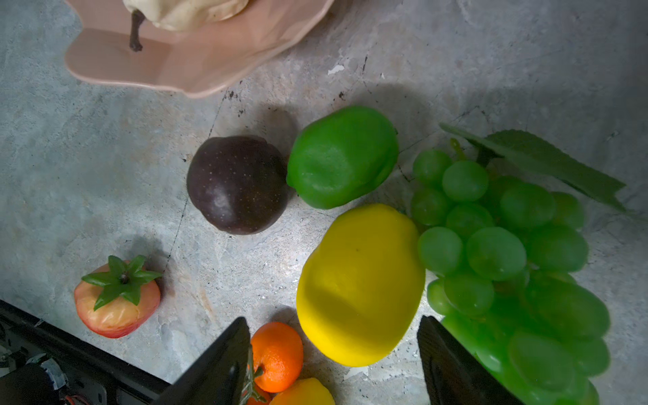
Q: How much distance separates the camera from the point at x=118, y=137? Give it in inches. Round it. Format: JSON
A: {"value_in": 9}
Q: How much distance separates the camera from the point at x=186, y=106? Give it in inches. Round it. Format: JSON
A: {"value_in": 8}
Q: How much distance separates the camera from the lemon near x=361, y=280? Give it in inches. Round it. Format: JSON
A: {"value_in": 4}
Q: How much distance separates the camera from the point at x=282, y=276? Give it in inches. Round it. Format: JSON
A: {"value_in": 7}
Q: How much distance separates the camera from the point at x=201, y=344? Give it in inches. Round it. Format: JSON
A: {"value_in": 8}
Q: How much distance separates the camera from the point at x=398, y=272? Give it in inches. Round it. Format: JSON
A: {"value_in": 4}
Q: Does the point at x=358, y=49 or the point at x=497, y=211 sit farther from the camera? Format: JSON
A: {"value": "point at x=358, y=49"}
Q: What distance separates the point at x=201, y=344 from the lemon near x=361, y=280? Give it in inches. Round it. Format: JSON
A: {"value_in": 8}
